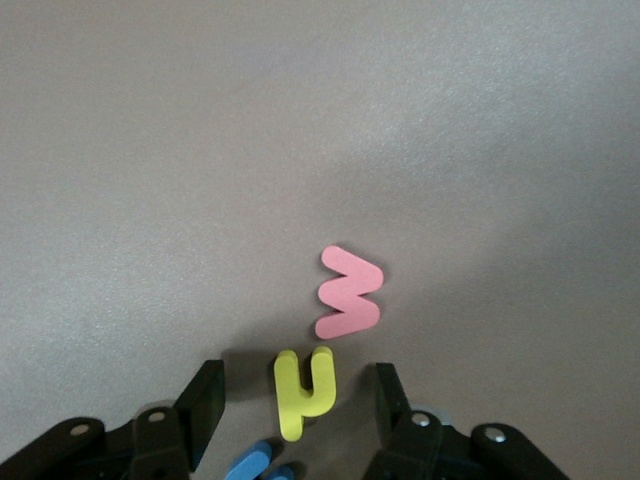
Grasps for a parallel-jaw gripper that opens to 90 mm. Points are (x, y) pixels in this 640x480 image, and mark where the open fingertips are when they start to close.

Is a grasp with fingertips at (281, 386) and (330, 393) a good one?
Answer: No

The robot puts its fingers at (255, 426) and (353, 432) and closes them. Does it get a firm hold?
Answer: No

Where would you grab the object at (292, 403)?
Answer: [[250, 394], [364, 385]]

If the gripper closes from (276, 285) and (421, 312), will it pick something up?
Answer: Yes

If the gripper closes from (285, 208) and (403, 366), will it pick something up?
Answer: Yes

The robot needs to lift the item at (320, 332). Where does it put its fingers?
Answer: [[293, 286], [407, 298]]

